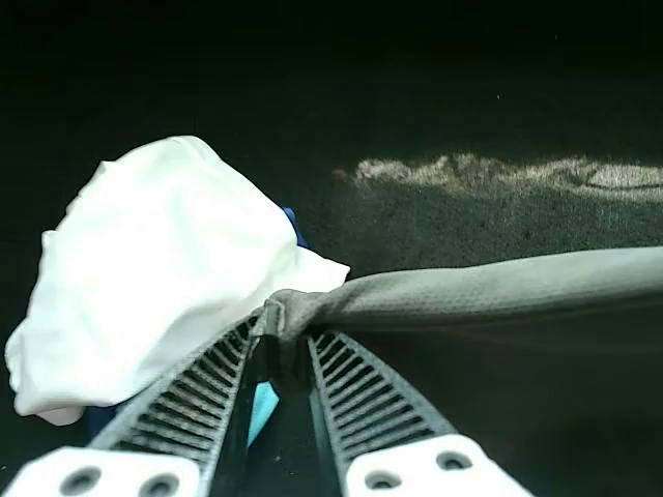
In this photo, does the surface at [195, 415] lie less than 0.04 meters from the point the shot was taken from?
No.
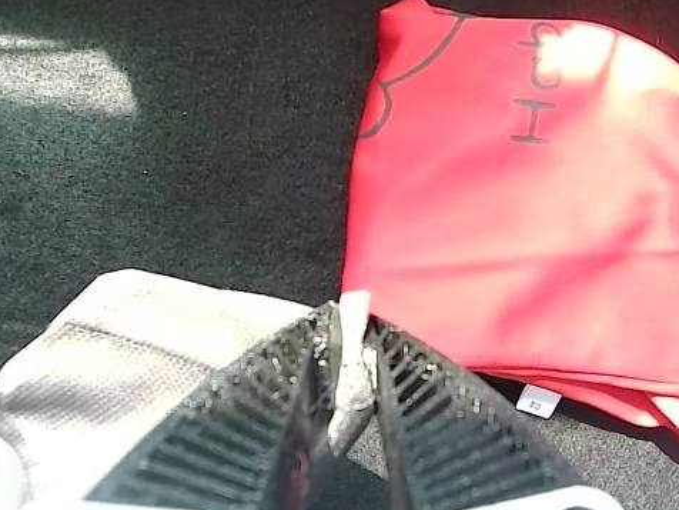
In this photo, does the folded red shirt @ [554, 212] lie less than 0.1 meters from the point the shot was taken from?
No.
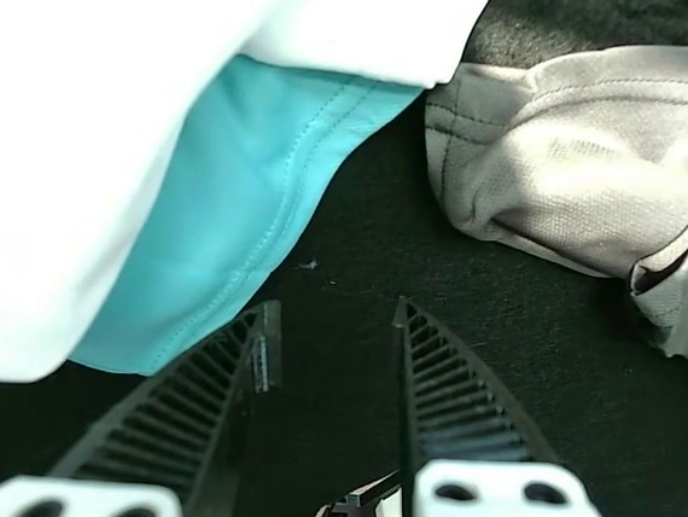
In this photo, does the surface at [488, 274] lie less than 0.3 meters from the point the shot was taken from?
Yes.
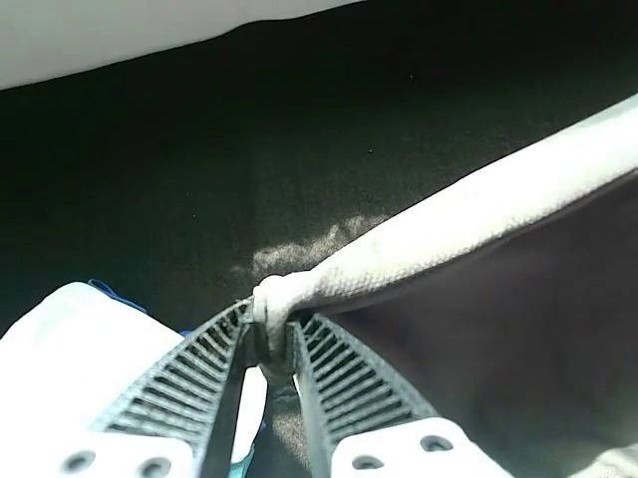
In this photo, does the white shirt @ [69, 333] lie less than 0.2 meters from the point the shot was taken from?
No.
